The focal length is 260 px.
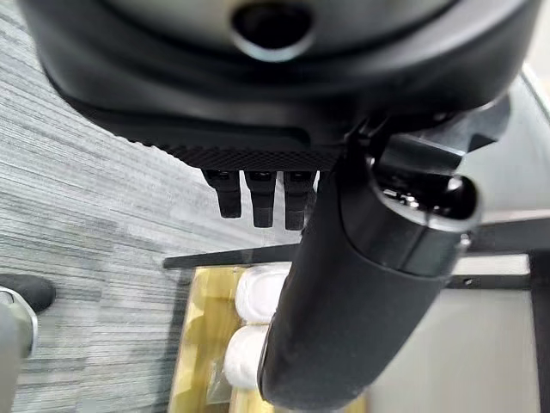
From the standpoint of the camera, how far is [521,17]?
0.04m

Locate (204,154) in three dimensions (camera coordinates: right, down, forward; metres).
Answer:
(-0.025, -0.018, 0.077)

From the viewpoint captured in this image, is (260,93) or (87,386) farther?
(87,386)

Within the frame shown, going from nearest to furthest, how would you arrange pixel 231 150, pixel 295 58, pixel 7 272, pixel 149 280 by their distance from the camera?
pixel 295 58, pixel 231 150, pixel 7 272, pixel 149 280

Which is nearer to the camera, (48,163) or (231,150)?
(231,150)

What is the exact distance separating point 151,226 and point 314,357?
61.1cm

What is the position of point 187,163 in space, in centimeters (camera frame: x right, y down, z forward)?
(-3.2, -1.7, 8.4)

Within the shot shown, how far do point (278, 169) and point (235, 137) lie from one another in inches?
1.14

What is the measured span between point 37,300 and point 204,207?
0.37 metres

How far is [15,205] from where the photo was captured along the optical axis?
0.45 metres

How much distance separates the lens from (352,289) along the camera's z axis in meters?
0.06

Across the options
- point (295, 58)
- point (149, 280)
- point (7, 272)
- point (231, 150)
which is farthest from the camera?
point (149, 280)

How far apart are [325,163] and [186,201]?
64.4 centimetres

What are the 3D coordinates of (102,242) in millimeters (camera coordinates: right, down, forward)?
(-379, 53, 532)

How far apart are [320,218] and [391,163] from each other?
21 millimetres

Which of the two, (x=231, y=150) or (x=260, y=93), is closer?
(x=260, y=93)

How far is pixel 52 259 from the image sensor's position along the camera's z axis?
47.7 cm

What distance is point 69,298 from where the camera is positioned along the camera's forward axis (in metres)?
0.49

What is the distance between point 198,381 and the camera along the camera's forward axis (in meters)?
0.51

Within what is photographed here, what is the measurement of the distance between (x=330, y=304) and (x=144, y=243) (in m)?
0.62

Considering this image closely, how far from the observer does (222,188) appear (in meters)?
0.14

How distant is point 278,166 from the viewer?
0.267 ft

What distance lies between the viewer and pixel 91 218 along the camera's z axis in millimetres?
523
